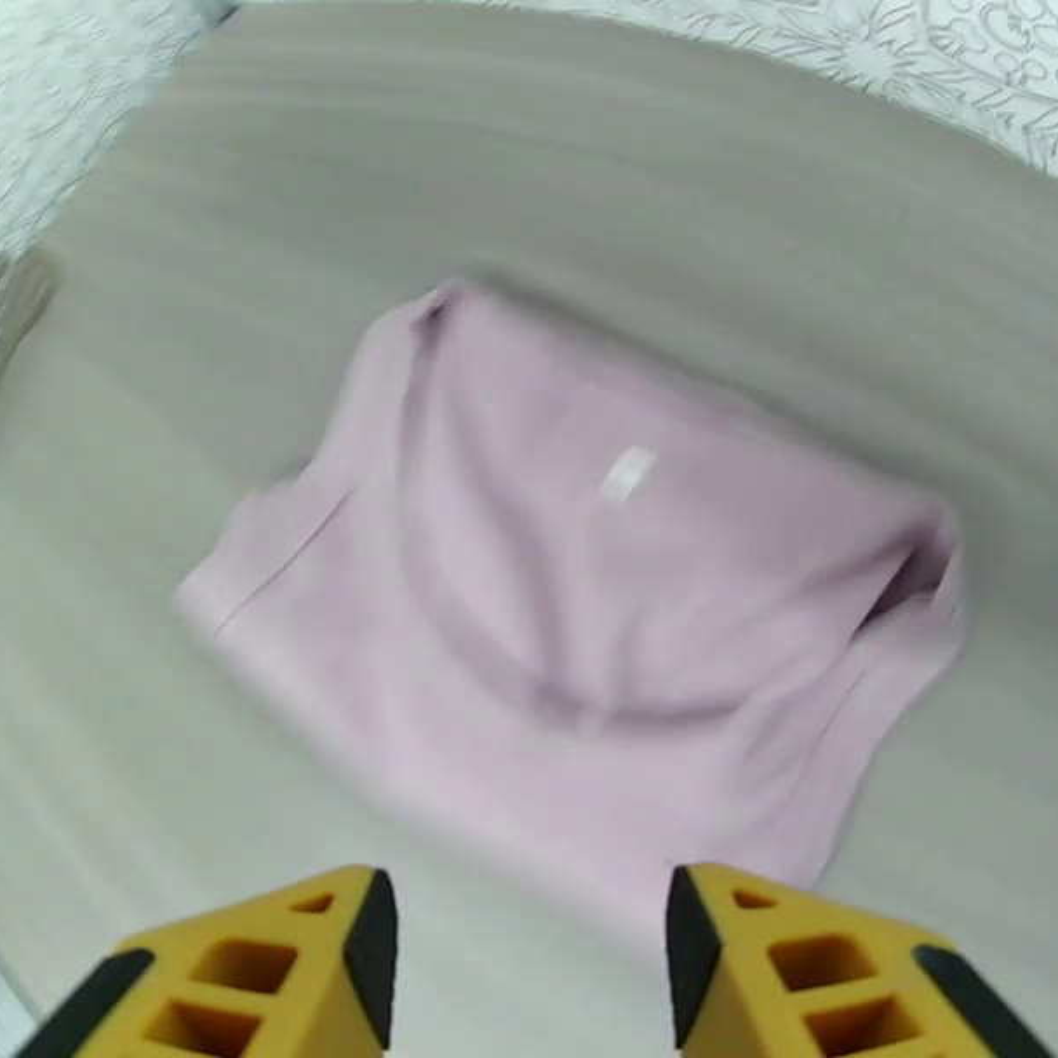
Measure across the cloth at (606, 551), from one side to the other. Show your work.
Real span: about 19.9 cm
Edge pixels: (449, 832), (700, 385)
Apparent span = sqrt((700 - 449)^2 + (832 - 385)^2) = 513 px
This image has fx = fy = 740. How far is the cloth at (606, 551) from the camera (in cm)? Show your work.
Distance = focal length * real span / apparent span = 740 * 19.9 / 513 = 28.7 cm
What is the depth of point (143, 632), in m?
0.317
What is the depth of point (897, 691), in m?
0.237
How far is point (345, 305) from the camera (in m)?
0.338
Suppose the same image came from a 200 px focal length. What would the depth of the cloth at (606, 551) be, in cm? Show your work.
Distance = focal length * real span / apparent span = 200 * 19.9 / 513 = 7.8 cm
